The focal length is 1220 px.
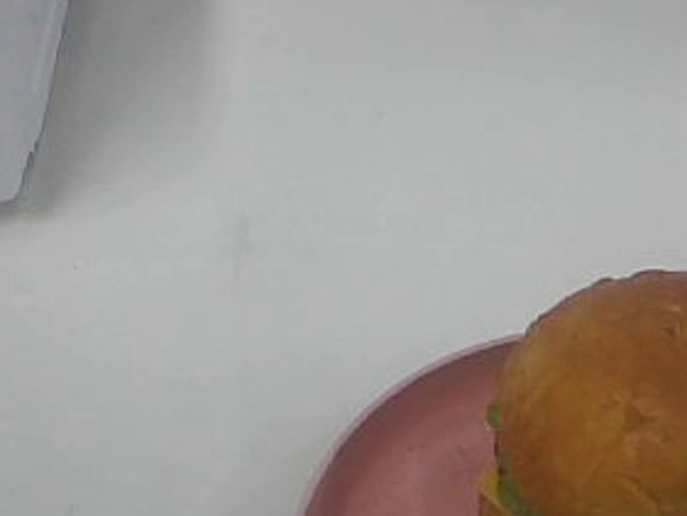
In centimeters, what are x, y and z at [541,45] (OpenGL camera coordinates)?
(9.6, 10.3, -60.0)

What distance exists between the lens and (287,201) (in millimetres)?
531

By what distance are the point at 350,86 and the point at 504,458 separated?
27.0 centimetres

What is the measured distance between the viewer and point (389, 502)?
41.4 centimetres

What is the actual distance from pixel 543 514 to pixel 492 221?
195mm

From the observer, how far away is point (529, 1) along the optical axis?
62.6 cm

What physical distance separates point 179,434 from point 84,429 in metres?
0.04

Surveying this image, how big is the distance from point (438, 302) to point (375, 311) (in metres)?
0.03

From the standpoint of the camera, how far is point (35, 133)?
0.53 metres

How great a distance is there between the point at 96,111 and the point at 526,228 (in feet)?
0.70

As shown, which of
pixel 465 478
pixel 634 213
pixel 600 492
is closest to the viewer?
pixel 600 492

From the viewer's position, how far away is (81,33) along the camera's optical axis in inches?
24.70

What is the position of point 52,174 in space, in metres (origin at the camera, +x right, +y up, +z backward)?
(-0.132, 0.038, -0.555)

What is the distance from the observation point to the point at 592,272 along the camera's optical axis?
0.49 m

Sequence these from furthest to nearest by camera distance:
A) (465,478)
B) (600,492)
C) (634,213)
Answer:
(634,213), (465,478), (600,492)

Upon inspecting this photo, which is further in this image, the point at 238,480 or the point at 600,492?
the point at 238,480

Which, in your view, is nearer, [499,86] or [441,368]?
[441,368]

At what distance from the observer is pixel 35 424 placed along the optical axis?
0.46 meters

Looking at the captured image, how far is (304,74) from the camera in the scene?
23.29 inches

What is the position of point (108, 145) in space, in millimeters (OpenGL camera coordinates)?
(-109, 52, -566)

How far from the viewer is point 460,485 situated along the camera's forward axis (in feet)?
1.37

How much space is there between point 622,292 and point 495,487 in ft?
0.23
